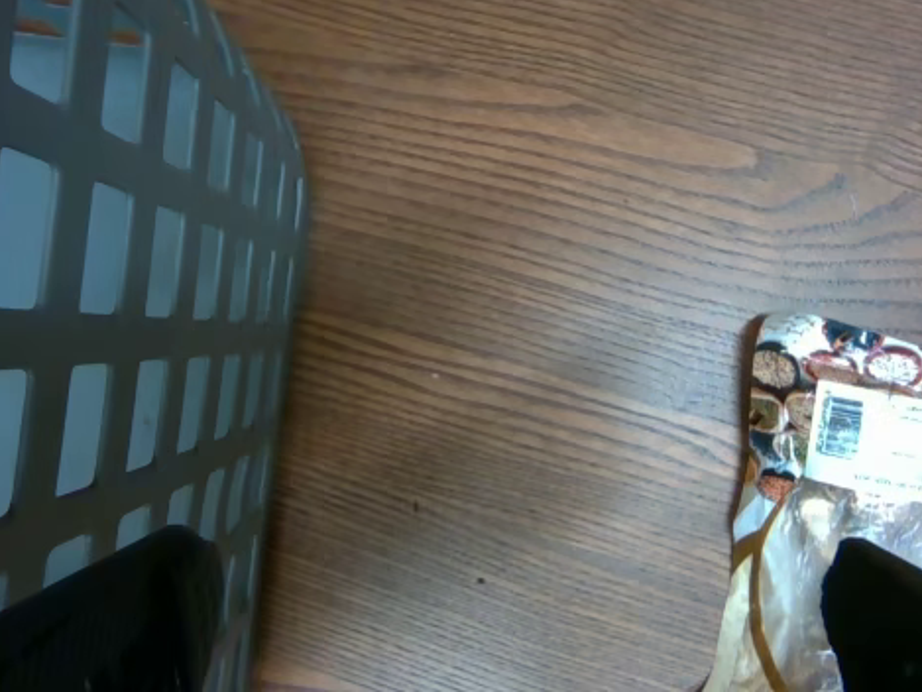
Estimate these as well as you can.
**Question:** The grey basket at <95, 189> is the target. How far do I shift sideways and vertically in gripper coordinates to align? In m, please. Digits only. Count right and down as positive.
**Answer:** [-0.082, -0.044]

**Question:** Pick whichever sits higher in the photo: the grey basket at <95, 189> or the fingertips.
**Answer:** the grey basket at <95, 189>

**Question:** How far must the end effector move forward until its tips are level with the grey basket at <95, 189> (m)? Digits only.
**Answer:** 0.053

